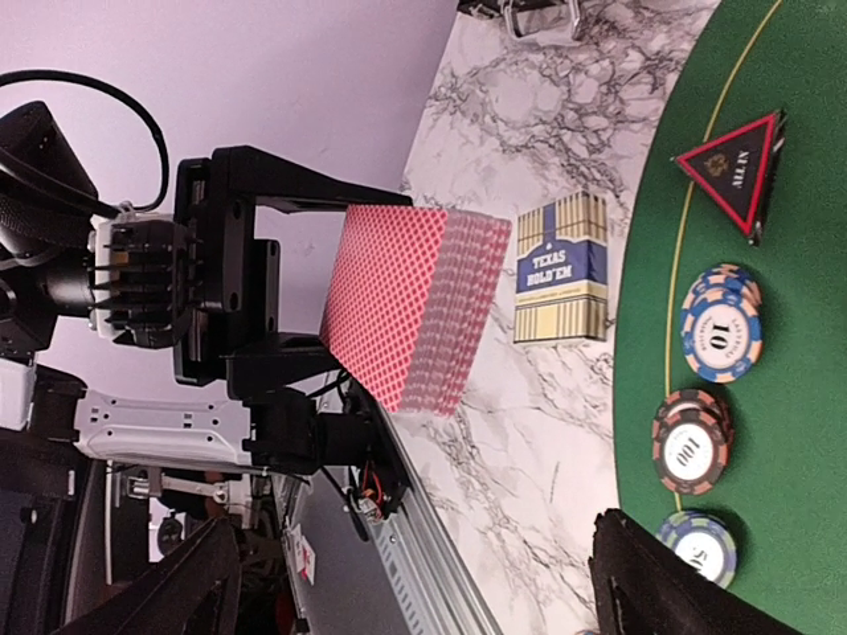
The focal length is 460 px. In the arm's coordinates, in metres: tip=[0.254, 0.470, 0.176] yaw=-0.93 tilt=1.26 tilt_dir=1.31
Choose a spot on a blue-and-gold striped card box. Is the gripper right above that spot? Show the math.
Blue-and-gold striped card box: at (563, 294)
Going straight down, the gripper lands at: (729, 487)
Offset right in the image ≈ -0.076 m
Offset up in the image ≈ 0.122 m
Image right, in the arm's axes = (cos(yaw), sin(yaw)) = (cos(-0.93), sin(-0.93)) = (0.598, -0.802)
Image up, in the arm's axes = (-sin(yaw), cos(yaw)) = (0.802, 0.598)
Move = offset right × image right + offset up × image up = -0.076 × (0.598, -0.802) + 0.122 × (0.802, 0.598) = (0.052, 0.134) m
Goal = tip + move = (0.254, 0.470) + (0.052, 0.134) = (0.306, 0.604) m
Length of the move = √(0.052² + 0.134²) = 0.144 m
Lined up (within 0.02 m)? 0.144 ≥ 0.02, so no
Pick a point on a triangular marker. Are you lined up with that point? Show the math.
Triangular marker: at (733, 166)
Going straight down, the gripper lands at: (729, 487)
Offset right in the image ≈ 0.047 m
Offset up in the image ≈ 0.141 m
Image right, in the arm's axes = (cos(yaw), sin(yaw)) = (cos(-0.93), sin(-0.93)) = (0.598, -0.802)
Image up, in the arm's axes = (-sin(yaw), cos(yaw)) = (0.802, 0.598)
Move = offset right × image right + offset up × image up = 0.047 × (0.598, -0.802) + 0.141 × (0.802, 0.598) = (0.141, 0.047) m
Goal = tip + move = (0.254, 0.470) + (0.141, 0.047) = (0.395, 0.517) m
Length of the move = √(0.141² + 0.047²) = 0.149 m
Lined up (within 0.02 m)? 0.149 ≥ 0.02, so no
